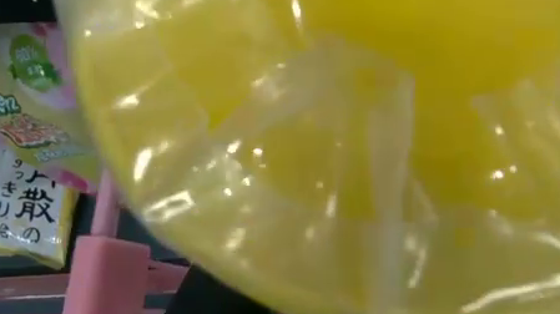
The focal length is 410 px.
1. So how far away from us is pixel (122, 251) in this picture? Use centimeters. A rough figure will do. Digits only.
16
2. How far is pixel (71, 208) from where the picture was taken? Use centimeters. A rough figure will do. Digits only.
43
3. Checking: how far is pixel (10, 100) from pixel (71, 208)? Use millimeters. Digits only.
176
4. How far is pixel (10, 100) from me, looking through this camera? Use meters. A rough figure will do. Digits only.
0.28
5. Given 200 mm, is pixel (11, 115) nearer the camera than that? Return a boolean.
false
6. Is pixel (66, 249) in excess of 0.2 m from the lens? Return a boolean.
true
